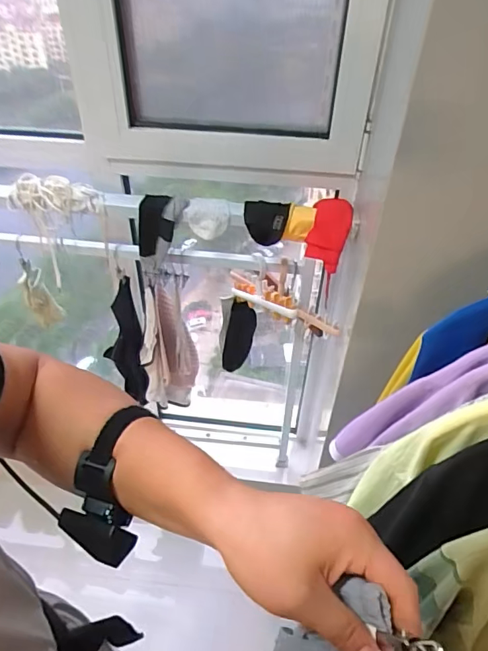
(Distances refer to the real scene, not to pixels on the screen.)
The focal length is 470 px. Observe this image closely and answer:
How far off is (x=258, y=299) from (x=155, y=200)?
31.0cm

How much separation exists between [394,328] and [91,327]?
2.592 feet

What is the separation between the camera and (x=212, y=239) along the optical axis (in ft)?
3.24

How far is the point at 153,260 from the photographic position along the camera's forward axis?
1018mm

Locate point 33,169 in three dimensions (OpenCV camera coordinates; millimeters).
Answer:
(-488, -360, 1083)

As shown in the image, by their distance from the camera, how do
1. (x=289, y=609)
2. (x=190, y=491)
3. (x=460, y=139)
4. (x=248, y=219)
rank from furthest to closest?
1. (x=248, y=219)
2. (x=460, y=139)
3. (x=190, y=491)
4. (x=289, y=609)

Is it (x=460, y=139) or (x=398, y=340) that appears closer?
(x=460, y=139)

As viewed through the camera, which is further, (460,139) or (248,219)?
(248,219)

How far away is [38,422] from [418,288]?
0.68 m

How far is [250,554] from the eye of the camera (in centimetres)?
30.0

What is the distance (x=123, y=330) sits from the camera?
4.069 ft

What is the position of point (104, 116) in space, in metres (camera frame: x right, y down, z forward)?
(-0.295, -0.439, 0.990)

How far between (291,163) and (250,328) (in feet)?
1.46

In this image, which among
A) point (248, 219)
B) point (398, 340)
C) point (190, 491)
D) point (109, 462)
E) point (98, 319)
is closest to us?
point (190, 491)

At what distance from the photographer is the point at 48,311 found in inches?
48.70

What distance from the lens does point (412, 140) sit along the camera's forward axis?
2.142ft

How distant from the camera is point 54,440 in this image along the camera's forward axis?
397mm

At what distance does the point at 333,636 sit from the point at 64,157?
3.507 ft

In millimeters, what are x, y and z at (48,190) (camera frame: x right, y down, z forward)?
(-410, -283, 979)

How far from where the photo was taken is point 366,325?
0.90 m

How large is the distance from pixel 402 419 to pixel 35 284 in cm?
97.3

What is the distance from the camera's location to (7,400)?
386 mm

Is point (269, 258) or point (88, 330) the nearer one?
point (269, 258)
